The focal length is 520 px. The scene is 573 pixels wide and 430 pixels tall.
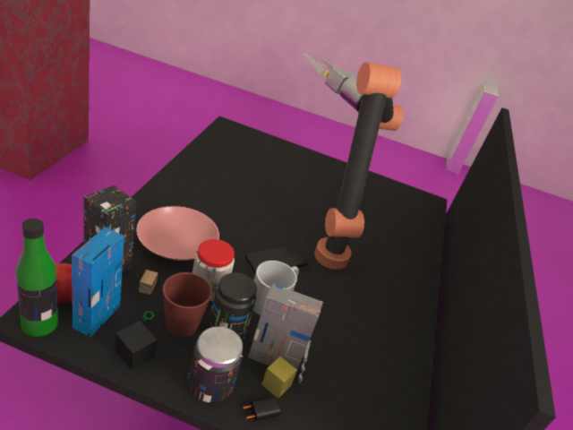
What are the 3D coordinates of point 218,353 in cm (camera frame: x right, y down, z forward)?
(-11.1, 22.3, 83.7)

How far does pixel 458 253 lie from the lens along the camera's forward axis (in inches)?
51.52

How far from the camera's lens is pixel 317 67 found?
140.3 centimetres

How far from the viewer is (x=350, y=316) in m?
1.129

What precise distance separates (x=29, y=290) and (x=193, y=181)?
611mm

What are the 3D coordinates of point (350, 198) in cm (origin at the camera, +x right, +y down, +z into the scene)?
(14.3, -3.7, 115.6)

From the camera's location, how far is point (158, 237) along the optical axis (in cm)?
117.8

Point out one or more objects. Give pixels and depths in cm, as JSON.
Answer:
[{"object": "block", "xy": [148, 281], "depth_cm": 103.5}, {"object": "bowl", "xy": [175, 232], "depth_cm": 120.7}, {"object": "bottle", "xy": [36, 282], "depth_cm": 83.5}, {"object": "box", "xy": [97, 280], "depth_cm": 87.0}]

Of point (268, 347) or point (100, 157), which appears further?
point (100, 157)

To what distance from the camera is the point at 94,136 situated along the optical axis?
276.4cm

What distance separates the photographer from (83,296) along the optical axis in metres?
0.882

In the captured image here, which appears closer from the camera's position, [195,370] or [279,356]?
[195,370]

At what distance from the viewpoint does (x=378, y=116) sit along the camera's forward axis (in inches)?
42.90

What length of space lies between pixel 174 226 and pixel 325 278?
0.375 meters

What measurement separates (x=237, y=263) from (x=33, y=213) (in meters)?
1.404

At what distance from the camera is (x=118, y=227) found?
38.82 inches

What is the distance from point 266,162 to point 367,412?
82.5 centimetres

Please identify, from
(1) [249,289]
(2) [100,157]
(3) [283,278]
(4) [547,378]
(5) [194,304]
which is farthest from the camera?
(2) [100,157]
